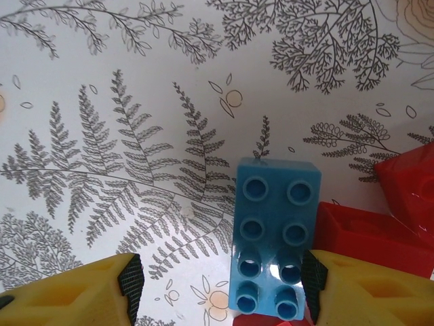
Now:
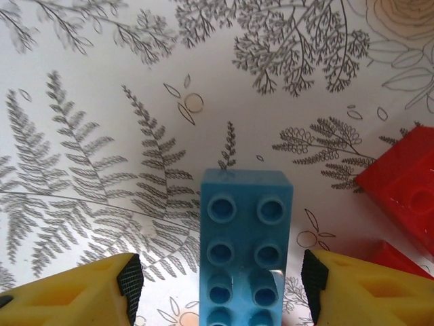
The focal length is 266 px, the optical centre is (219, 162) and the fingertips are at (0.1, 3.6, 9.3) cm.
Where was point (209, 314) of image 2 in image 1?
[238, 287]
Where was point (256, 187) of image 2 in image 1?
[287, 172]
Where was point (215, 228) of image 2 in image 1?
[248, 207]
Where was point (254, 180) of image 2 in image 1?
[285, 167]
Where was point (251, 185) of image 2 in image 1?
[283, 169]
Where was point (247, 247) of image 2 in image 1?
[276, 225]
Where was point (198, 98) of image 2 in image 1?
[238, 94]
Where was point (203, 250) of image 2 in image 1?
[236, 226]
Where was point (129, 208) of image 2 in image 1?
[171, 190]
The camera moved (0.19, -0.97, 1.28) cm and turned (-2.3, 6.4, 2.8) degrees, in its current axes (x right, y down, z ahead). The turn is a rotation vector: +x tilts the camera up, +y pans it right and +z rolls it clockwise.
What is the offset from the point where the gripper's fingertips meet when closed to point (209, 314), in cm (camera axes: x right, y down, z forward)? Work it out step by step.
Match in image 1: (238, 287)
Lens distortion: small
With the camera's turn undone = (238, 287) rotated by (2.3, -6.4, -2.8) degrees = (214, 274)
Disparity in y = 274 - 314 = -40 px
Pixels from centre = 274 - 162 = 112 px
Depth = (focal length * move down - pixels from centre * move ahead) / disparity = (266 * (-0.97) - 112 * 1.28) / (-40) = (-258.02 - 143.36) / (-40) = -401.38 / (-40) = 10.0 cm
Right of the camera = (x - centre x) * depth / focal length = (209 - 219) * 10.0 / 266 = -0.4 cm
Down from the camera = (y - centre y) * depth / focal length = (314 - 162) * 10.0 / 266 = 5.7 cm
Offset = (right, down, depth) - fingertips = (-0.4, 5.7, 10.0) - (0.1, 3.6, 9.3) = (-0.5, 2.1, 0.7) cm
Between the fingers? no
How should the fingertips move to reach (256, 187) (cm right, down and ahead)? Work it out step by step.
Match in image 1: (287, 172)
Lens distortion: small
With the camera's turn undone = (287, 172) rotated by (2.3, -6.4, -2.8) degrees = (256, 159)
Disparity in y = 159 - 187 = -28 px
Pixels from centre = 159 - 162 = -3 px
Depth = (focal length * move down - pixels from centre * move ahead) / disparity = (266 * (-0.97) - (-3) * 1.28) / (-28) = (-258.02 - (-3.84)) / (-28) = -254.18 / (-28) = 9.1 cm
Right of the camera = (x - centre x) * depth / focal length = (256 - 219) * 9.1 / 266 = 1.3 cm
Down from the camera = (y - centre y) * depth / focal length = (187 - 162) * 9.1 / 266 = 0.9 cm
Offset = (right, down, depth) - fingertips = (1.3, 0.9, 9.1) - (0.1, 3.6, 9.3) = (1.2, -2.7, -0.2) cm
Between the fingers? no
